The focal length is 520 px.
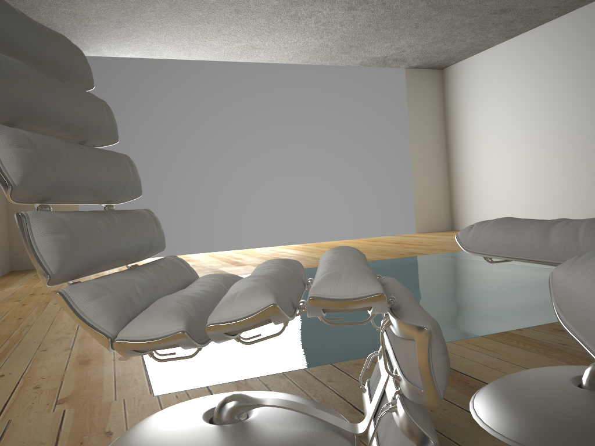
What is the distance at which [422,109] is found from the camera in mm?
7703

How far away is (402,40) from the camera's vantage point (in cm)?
628

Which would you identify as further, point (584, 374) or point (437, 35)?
point (437, 35)

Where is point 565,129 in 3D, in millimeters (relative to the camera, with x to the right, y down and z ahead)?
(3032, -888, 5837)

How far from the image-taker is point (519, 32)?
20.6 feet

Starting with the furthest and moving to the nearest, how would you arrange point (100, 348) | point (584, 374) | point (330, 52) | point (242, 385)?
1. point (330, 52)
2. point (100, 348)
3. point (242, 385)
4. point (584, 374)

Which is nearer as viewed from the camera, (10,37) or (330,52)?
(10,37)

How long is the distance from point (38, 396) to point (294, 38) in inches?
203

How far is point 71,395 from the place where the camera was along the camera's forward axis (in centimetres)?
147

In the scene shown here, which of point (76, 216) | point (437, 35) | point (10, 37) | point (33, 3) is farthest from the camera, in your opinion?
point (437, 35)

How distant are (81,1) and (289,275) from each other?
443cm

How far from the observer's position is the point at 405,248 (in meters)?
5.36

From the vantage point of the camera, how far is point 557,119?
19.4 feet

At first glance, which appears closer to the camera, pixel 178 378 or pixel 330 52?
pixel 178 378

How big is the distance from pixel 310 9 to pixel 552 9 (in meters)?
2.66

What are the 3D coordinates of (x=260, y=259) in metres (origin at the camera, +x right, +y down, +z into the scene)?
(-0.37, 0.52, 5.14)

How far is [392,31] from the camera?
19.4ft

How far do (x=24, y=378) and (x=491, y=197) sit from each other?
6.43 meters

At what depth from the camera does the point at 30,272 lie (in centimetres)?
540

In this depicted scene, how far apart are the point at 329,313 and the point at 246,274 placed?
1.76m

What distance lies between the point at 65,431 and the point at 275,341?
0.84 metres

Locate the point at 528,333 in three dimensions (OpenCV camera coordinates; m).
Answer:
(0.82, 0.44, 1.82)

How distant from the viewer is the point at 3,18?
99 cm
